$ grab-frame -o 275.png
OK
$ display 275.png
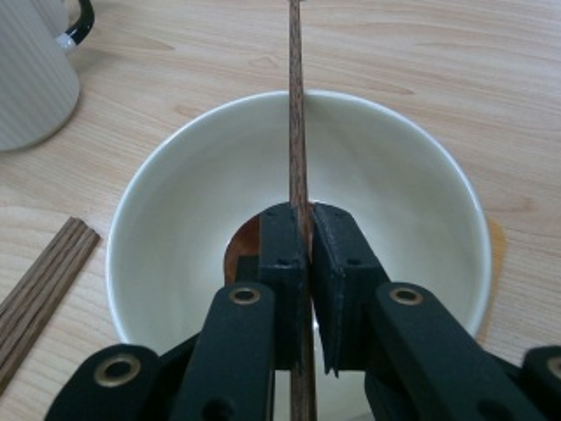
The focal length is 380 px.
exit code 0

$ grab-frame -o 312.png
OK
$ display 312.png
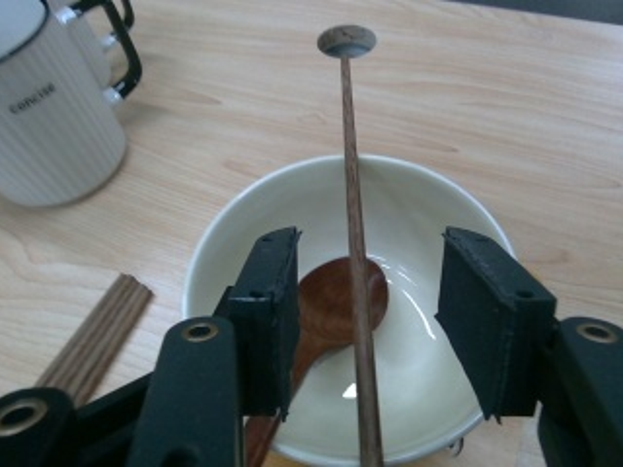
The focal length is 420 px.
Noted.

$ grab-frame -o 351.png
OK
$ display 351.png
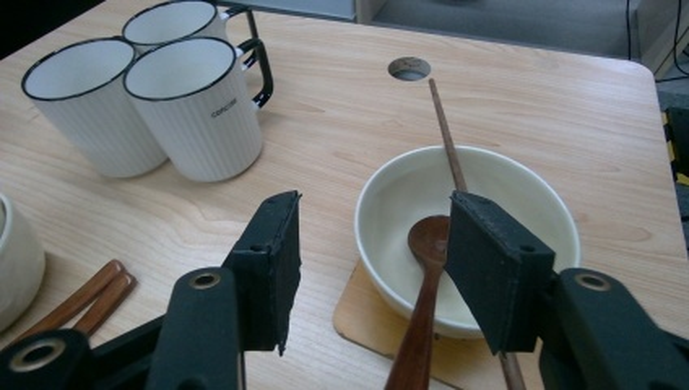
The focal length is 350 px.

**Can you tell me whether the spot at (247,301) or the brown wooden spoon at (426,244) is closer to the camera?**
the spot at (247,301)

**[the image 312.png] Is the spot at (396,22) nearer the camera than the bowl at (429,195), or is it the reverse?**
the bowl at (429,195)

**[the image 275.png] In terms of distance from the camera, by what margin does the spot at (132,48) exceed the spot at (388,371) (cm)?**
about 22.0 centimeters

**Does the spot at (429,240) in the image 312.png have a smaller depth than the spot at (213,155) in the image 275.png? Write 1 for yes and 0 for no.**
0

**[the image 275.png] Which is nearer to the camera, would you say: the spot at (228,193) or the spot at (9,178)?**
the spot at (228,193)

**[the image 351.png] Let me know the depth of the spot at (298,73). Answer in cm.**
about 42.1 centimeters

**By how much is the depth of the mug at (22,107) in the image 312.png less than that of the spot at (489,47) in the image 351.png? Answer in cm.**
20.5 centimeters

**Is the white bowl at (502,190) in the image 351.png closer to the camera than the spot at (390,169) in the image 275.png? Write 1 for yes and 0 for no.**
0

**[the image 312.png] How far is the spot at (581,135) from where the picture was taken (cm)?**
about 26.7 centimeters

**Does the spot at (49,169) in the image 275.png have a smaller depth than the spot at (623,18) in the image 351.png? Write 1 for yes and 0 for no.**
1

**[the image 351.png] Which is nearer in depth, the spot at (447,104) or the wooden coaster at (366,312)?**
the wooden coaster at (366,312)

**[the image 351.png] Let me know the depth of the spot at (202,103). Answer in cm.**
about 25.4 centimeters

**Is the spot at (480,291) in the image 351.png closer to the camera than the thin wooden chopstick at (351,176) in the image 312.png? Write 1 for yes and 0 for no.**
1

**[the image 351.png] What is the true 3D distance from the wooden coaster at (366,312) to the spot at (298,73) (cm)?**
about 29.8 centimeters

